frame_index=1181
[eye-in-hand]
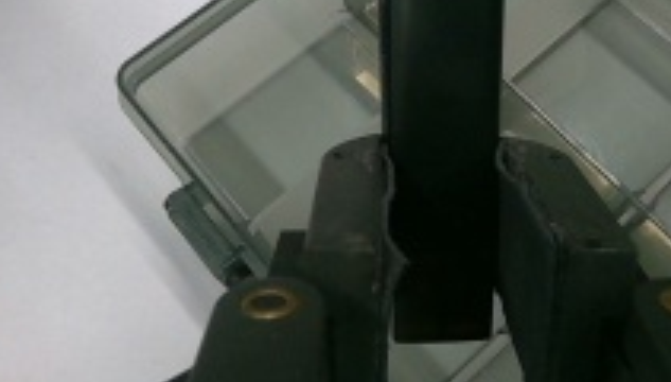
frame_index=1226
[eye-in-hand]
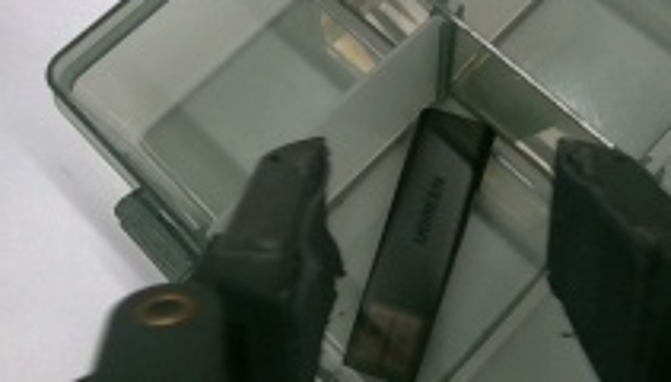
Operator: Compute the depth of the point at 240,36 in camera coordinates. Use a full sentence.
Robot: The distance from the camera to the point at 240,36 is 17.5 cm.
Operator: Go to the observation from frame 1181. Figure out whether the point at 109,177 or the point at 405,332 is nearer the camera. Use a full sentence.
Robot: Between the point at 405,332 and the point at 109,177, the lens is nearest to the point at 405,332.
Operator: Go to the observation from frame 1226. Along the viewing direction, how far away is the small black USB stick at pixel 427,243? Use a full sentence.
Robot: From the lens, the small black USB stick at pixel 427,243 is about 15.0 cm away.
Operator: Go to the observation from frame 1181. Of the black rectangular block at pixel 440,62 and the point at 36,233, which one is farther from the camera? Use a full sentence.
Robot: Between the point at 36,233 and the black rectangular block at pixel 440,62, the one lying at greater depth is the point at 36,233.
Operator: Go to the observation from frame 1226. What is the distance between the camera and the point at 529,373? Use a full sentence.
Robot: Seen from the camera, the point at 529,373 lies at a depth of 15.0 cm.
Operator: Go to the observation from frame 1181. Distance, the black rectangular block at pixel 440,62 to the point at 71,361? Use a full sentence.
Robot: The real-world distance between the black rectangular block at pixel 440,62 and the point at 71,361 is approximately 13.2 cm.
